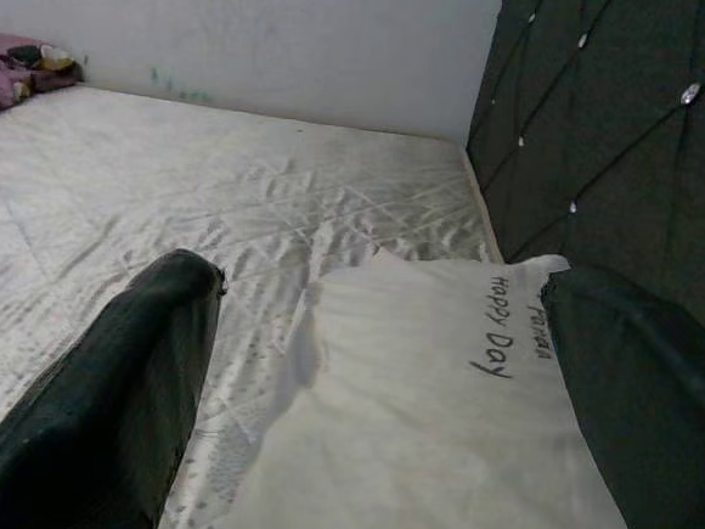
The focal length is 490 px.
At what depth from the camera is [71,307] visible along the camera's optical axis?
2.057ft

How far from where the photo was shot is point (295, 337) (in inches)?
19.85

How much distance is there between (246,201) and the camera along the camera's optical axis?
0.908 metres

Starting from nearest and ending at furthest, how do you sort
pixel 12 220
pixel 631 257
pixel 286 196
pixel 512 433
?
pixel 512 433, pixel 631 257, pixel 12 220, pixel 286 196

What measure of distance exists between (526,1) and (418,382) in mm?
840

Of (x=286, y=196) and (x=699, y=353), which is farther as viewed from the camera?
(x=286, y=196)

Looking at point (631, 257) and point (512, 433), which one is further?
point (631, 257)

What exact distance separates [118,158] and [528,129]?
773mm

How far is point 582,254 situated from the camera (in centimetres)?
57.6

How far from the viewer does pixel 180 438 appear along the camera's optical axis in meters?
0.083

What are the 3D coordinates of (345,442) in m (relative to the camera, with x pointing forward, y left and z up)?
(0.340, 0.005, -0.120)

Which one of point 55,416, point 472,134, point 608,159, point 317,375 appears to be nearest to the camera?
point 55,416

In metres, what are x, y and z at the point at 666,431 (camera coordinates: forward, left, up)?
(0.069, -0.043, -0.023)

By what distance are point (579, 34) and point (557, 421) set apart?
21.70 inches

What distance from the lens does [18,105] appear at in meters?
1.143

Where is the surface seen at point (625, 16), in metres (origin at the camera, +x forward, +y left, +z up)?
(0.556, -0.303, 0.276)

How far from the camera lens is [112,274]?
0.690 m

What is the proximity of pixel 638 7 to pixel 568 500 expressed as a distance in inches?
19.86

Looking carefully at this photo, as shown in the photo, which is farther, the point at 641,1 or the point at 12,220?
the point at 12,220

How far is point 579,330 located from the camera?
9.1cm

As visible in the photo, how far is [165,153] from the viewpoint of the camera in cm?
102.6

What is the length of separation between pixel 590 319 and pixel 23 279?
0.748 meters

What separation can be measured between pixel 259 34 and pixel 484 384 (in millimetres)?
1110
